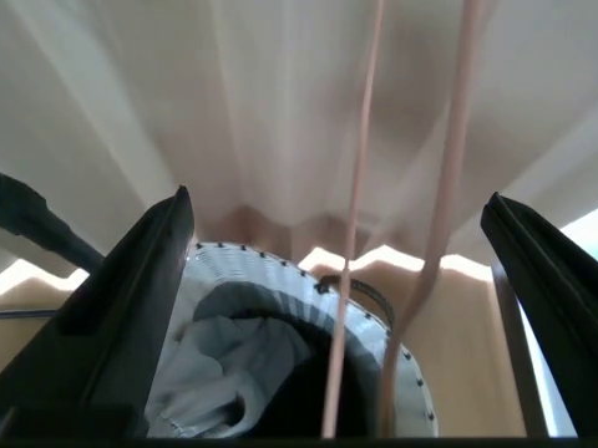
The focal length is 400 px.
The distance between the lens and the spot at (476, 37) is 40.3 cm.
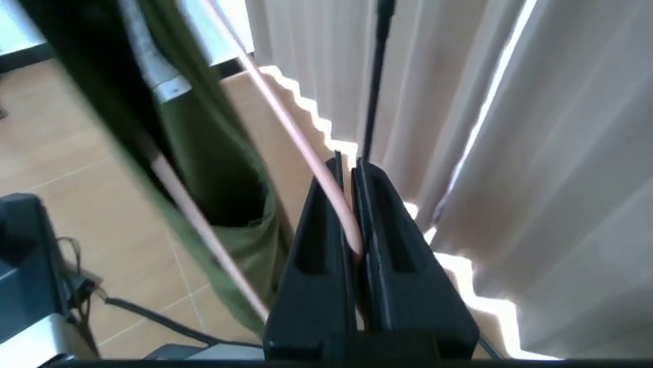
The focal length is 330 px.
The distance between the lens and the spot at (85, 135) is 163.4 cm.
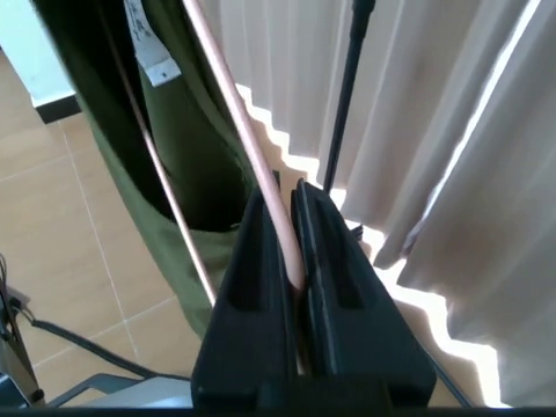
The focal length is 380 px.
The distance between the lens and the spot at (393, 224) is 99.3 cm.
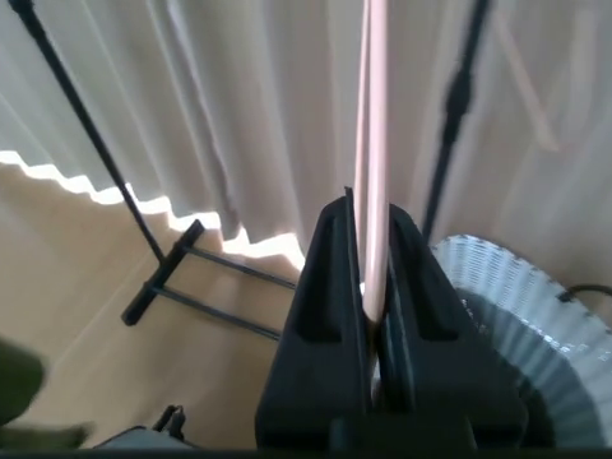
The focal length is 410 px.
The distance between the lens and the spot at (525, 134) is 67.6 cm.
